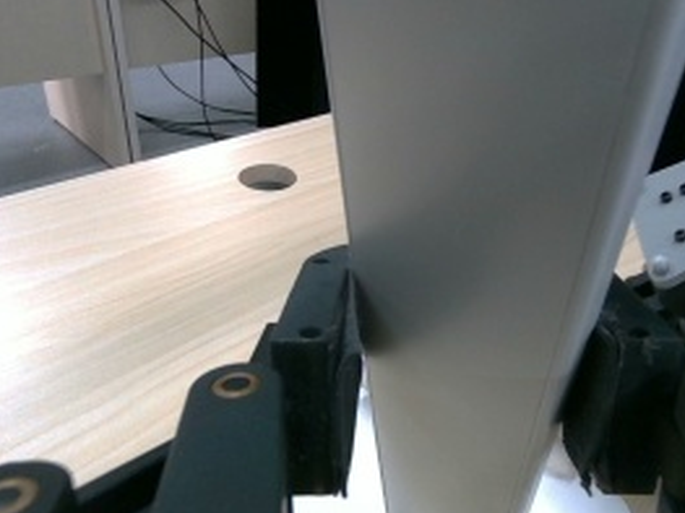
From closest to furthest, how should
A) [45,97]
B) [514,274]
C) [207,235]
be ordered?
[514,274] → [207,235] → [45,97]

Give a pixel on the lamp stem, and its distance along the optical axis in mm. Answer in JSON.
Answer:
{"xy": [490, 199], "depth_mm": 65}

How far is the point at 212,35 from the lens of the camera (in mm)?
1683

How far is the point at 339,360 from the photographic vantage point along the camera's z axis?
0.080 metres

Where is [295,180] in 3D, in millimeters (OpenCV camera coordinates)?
(-40, -66, 501)

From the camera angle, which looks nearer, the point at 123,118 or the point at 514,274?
the point at 514,274

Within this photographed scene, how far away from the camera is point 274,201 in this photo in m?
0.467

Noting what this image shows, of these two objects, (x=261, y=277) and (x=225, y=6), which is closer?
(x=261, y=277)

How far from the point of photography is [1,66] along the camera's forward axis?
142.9cm

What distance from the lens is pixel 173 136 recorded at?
1.990 meters

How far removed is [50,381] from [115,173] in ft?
0.761

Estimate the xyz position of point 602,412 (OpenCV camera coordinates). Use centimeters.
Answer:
(3.5, 2.1, 7.3)

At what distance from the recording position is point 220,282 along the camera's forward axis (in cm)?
37.9

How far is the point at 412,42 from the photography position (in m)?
0.061

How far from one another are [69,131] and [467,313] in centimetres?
218.1

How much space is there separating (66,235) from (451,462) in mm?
378

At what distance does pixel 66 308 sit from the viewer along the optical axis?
35.0 cm

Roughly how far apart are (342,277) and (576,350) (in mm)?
39
